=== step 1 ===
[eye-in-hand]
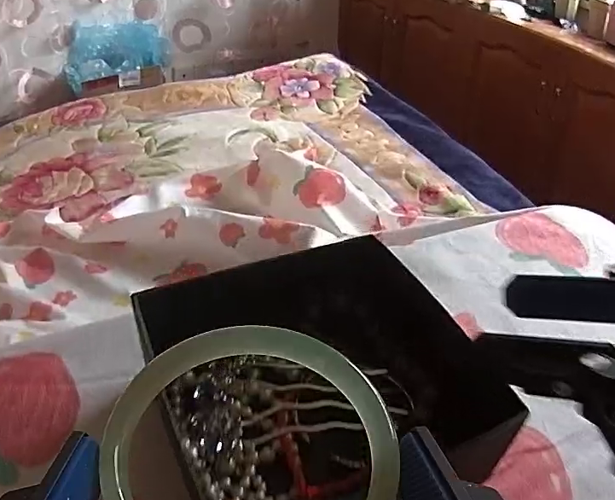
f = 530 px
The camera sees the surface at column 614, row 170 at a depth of 125 cm.
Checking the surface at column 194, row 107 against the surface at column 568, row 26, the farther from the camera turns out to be the surface at column 568, row 26.
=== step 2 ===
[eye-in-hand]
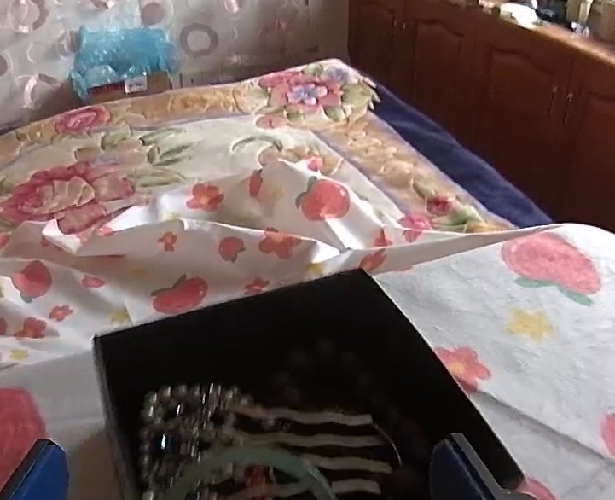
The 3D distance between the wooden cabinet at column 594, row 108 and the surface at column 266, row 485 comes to 140 cm.
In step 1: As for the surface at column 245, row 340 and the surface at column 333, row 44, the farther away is the surface at column 333, row 44.
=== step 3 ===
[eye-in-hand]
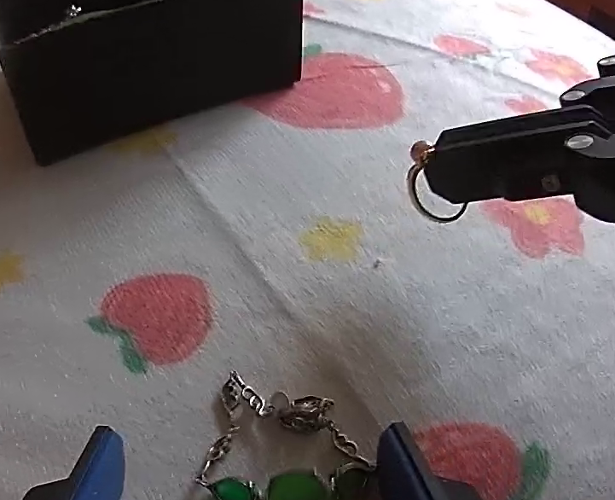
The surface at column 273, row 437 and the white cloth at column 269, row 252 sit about 6 cm from each other.
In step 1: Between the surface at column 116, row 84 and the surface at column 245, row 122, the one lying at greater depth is the surface at column 116, row 84.
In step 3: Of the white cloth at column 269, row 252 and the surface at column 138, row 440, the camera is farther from the white cloth at column 269, row 252.
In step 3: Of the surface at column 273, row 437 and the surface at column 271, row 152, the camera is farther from the surface at column 271, row 152.
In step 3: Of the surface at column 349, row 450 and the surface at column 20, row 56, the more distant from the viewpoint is the surface at column 20, row 56.
